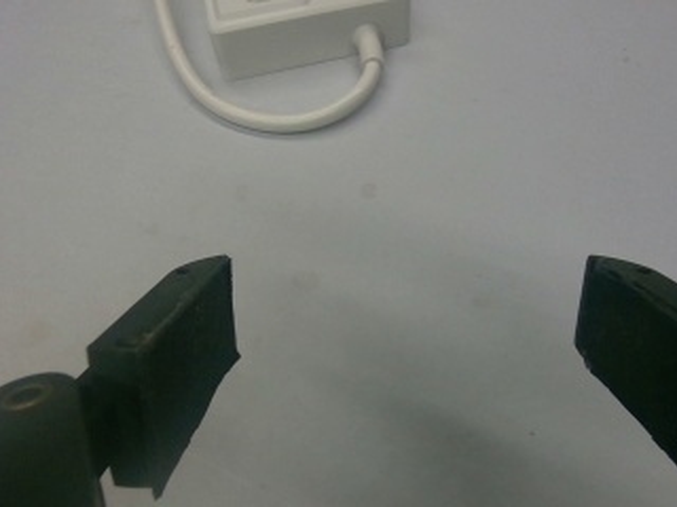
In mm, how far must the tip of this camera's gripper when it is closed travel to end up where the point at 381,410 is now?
47

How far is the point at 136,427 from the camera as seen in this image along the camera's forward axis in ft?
0.214

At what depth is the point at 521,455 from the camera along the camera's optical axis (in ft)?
0.417

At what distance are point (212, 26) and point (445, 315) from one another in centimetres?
14.6

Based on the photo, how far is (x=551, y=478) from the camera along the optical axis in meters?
0.124

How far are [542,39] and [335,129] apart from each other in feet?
0.361

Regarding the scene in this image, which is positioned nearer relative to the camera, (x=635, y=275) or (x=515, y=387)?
(x=635, y=275)

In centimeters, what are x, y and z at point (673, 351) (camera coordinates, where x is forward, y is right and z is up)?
(6.8, 5.2, -1.5)

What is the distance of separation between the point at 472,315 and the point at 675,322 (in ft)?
0.263

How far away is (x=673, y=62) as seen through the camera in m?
0.197

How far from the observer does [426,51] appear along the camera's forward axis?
0.208m

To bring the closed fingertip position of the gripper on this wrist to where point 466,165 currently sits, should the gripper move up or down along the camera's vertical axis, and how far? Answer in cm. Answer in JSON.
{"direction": "up", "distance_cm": 4.0}

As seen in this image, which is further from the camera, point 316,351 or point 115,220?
point 115,220

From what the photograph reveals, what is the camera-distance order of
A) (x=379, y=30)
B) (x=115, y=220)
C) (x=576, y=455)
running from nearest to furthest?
(x=576, y=455), (x=115, y=220), (x=379, y=30)

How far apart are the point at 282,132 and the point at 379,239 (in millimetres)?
62

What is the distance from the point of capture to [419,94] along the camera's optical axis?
0.640 ft

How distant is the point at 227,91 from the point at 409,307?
125mm

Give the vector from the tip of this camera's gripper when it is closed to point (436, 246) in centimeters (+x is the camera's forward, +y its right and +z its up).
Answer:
(4.8, 2.0, 0.9)

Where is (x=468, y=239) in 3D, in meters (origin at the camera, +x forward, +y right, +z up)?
(0.161, 0.046, 0.005)

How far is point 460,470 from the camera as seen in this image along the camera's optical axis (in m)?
0.127

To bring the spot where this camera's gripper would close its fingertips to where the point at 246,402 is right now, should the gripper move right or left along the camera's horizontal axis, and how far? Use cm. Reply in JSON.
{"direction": "left", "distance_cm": 4.2}

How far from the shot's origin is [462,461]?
127 mm

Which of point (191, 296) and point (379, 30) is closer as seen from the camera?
point (191, 296)

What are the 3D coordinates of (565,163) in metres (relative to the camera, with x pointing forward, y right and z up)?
(0.174, 0.089, 0.035)

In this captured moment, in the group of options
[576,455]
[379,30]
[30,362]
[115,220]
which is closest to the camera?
[576,455]

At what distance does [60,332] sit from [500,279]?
14.6 centimetres

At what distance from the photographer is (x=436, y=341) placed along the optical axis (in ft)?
0.473
